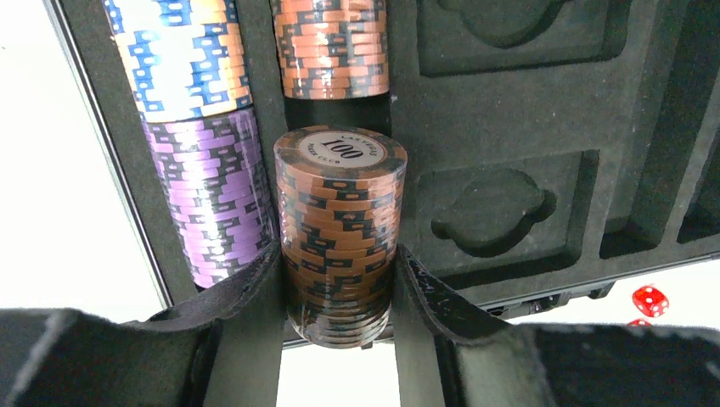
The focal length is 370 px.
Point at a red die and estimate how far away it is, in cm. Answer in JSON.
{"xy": [651, 303], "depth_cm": 28.9}
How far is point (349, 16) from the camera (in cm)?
11.6
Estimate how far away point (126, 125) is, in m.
0.131
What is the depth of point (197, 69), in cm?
11.4
